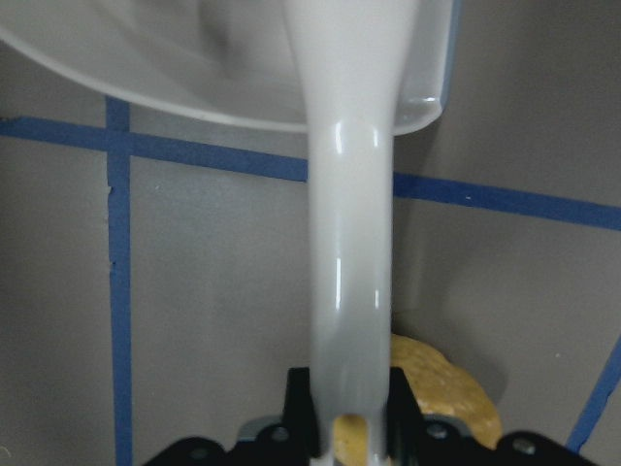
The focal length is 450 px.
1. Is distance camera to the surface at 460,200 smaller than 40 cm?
yes
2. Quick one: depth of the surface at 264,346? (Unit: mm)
About 216 mm from the camera.
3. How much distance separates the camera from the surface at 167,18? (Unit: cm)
Its depth is about 15.4 cm.
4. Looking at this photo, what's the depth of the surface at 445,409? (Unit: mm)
Estimated at 169 mm.
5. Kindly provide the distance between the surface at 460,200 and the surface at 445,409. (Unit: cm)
About 8.2 cm, straight-line.
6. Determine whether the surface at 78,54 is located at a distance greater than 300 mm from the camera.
no
